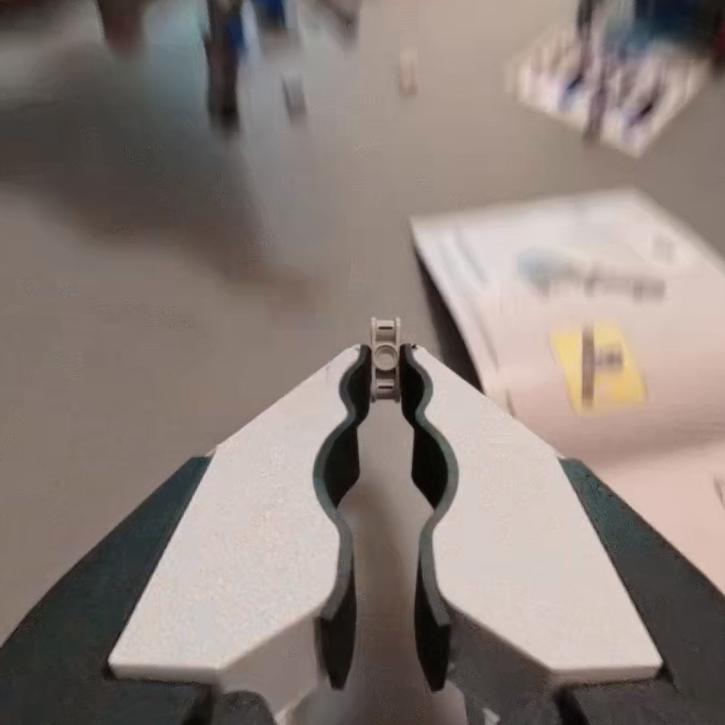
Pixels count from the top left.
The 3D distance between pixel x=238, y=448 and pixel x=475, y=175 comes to 21.0 centimetres.
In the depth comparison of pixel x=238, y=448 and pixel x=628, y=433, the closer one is pixel x=238, y=448.
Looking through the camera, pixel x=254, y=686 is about 6.4 centimetres away.
